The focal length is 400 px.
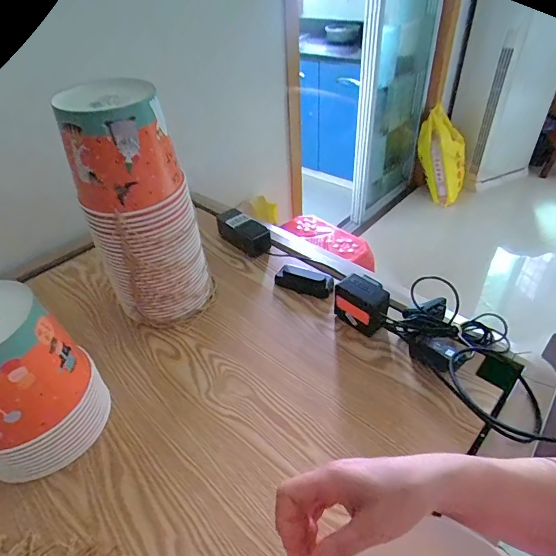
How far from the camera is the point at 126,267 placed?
0.620 m

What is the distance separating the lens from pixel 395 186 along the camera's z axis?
2.644 metres

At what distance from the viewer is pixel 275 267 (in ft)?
2.579

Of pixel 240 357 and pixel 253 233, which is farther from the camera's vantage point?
pixel 253 233

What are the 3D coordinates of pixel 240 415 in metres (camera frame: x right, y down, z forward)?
(-0.052, 0.191, 0.549)

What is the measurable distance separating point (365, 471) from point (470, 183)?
2.413m

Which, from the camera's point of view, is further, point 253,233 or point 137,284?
point 253,233

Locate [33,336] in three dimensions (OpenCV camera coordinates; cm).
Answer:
(-26.8, 6.4, 43.3)

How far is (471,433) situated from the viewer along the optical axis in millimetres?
510

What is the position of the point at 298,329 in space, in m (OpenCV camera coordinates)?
(0.036, 0.087, 0.673)

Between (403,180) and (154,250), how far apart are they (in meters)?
2.404

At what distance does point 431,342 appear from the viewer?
0.585 meters

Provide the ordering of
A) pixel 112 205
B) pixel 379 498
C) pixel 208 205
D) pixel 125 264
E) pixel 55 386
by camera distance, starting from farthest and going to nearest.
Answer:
1. pixel 208 205
2. pixel 125 264
3. pixel 112 205
4. pixel 55 386
5. pixel 379 498

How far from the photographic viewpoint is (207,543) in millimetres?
432

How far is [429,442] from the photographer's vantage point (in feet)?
1.667

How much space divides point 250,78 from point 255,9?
7.98 inches

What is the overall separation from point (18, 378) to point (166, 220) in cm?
28.4

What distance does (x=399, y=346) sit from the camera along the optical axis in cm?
61.2

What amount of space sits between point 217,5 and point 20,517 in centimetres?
141.3

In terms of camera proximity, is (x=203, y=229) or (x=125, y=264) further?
(x=203, y=229)

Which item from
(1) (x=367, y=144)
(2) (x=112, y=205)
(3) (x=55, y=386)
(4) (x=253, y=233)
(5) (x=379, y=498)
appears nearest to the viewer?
(5) (x=379, y=498)

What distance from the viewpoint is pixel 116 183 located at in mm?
531

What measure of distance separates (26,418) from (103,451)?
11.7 cm
